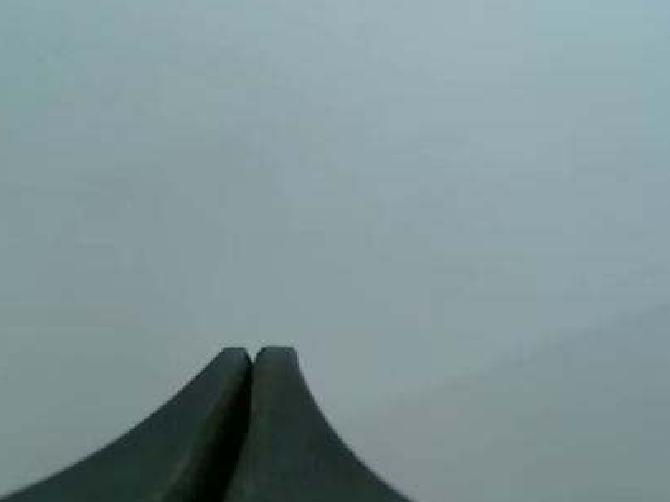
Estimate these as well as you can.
At what distance from the camera does the point at (540, 75) appear?
Around 30.1 centimetres
The point at (342, 416) — depth?
Around 41.1 centimetres
please estimate depth for the point at (429, 225)
Around 34.3 centimetres
How much is the distance from the point at (342, 416) to the point at (621, 156)?
Around 22.6 centimetres
At what distance from the camera does the point at (583, 298) appear?
Around 35.4 centimetres
Measure the straight-line distance from the point at (429, 225) to the point at (636, 321).
Around 12.8 centimetres
Work out how far the point at (621, 156) is from the camera's viewpoint.
Around 31.6 centimetres
